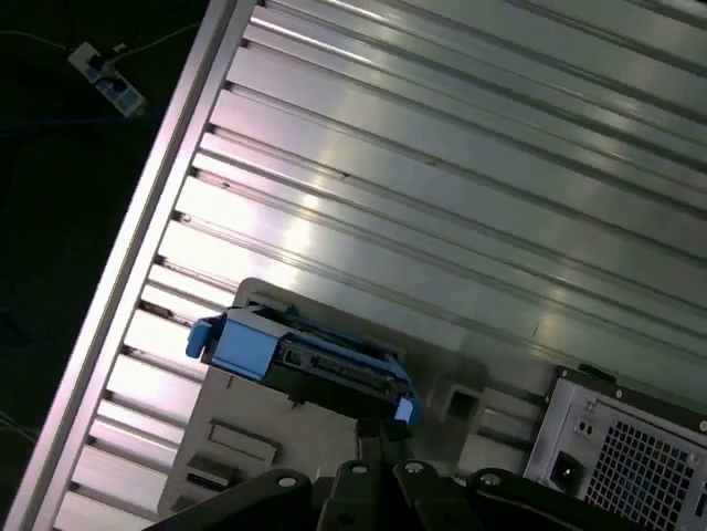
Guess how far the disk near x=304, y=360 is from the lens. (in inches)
It's about 8.3 inches away.
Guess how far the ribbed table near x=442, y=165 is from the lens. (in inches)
It's about 15.0 inches away.
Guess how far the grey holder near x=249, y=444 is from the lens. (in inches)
It's about 13.6 inches away.
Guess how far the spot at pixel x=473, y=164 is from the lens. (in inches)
It's about 14.8 inches away.
